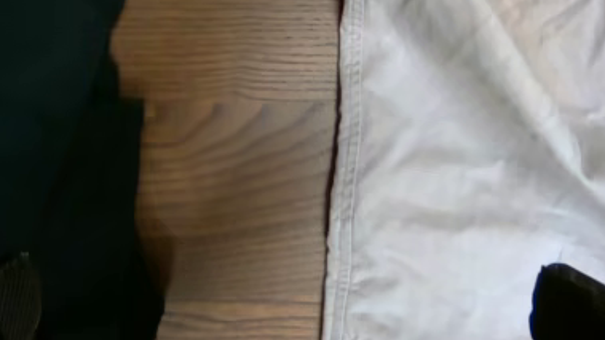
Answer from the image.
### How far back from the lens is the beige shorts located at x=545, y=147, in cm? Format: JSON
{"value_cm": 33.0}

### Sideways adjustment for the beige shorts located at x=545, y=147, in cm? Format: JSON Count right as positive.
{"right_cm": 16.4}

